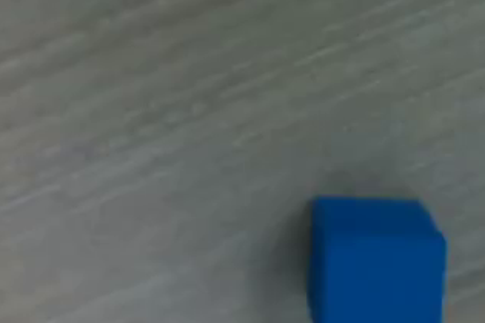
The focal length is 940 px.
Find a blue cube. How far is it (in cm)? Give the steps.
Position in the image: (379, 273)
Edges: (309, 272), (445, 278)
Size in the image = √((445 − 309)² + (278 − 272)²) = 136 px
Real size ≈ 3.0 cm
Depth = focal length × real size ÷ size in the image = 940 × 3.0 ÷ 136 = 20.7 cm
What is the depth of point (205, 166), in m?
0.216
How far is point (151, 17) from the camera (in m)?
0.210
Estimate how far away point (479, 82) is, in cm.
21.6
